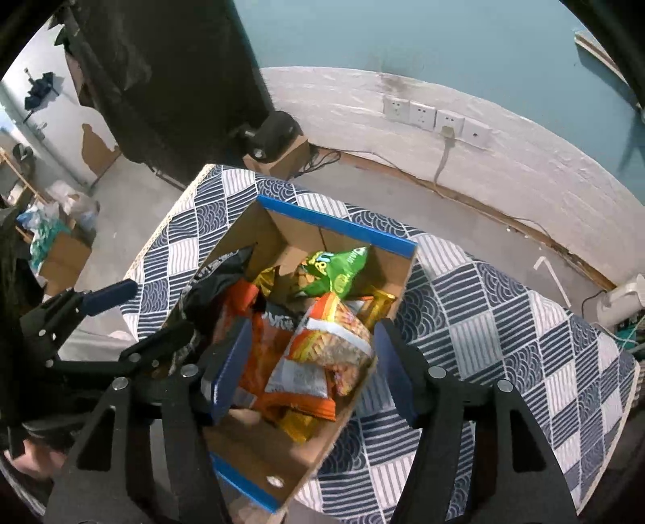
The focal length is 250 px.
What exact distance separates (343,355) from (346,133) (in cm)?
87.6

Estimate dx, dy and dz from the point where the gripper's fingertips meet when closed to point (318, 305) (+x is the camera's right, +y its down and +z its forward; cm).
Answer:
(0.5, 0.7, 10.8)

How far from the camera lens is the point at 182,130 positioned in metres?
0.678

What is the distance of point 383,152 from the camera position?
2.747ft

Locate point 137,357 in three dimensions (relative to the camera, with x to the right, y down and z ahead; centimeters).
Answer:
(-9.5, 5.2, 10.3)

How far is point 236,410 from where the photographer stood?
29.2cm

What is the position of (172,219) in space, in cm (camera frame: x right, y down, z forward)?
(-31.4, -9.2, 49.0)

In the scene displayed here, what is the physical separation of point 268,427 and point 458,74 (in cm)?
84.1

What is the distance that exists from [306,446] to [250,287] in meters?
0.216

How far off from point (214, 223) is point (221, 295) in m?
0.265

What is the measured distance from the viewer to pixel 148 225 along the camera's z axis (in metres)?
1.144

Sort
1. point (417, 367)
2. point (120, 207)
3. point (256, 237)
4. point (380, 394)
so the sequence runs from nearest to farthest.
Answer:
point (417, 367) < point (380, 394) < point (256, 237) < point (120, 207)

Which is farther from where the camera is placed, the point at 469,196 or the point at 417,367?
the point at 469,196

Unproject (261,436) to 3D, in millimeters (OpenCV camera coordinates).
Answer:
(-69, 235, 268)

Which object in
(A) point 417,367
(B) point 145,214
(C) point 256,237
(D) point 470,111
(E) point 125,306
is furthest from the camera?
(B) point 145,214

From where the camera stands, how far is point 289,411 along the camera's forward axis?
25.7cm

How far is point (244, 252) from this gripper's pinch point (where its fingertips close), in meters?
0.156

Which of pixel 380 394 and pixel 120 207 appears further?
pixel 120 207

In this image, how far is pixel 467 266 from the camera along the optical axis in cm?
30.4

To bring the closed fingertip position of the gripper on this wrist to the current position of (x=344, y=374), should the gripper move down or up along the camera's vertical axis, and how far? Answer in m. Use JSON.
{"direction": "down", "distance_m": 0.070}

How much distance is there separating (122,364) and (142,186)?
1.732 metres

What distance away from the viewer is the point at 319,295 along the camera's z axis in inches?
13.29

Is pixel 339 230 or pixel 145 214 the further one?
pixel 145 214

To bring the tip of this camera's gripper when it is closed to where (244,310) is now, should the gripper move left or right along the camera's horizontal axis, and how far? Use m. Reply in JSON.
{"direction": "left", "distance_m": 0.076}

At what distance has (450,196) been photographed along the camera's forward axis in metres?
0.792

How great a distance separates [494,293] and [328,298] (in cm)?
24.5

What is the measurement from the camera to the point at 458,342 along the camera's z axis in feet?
0.892
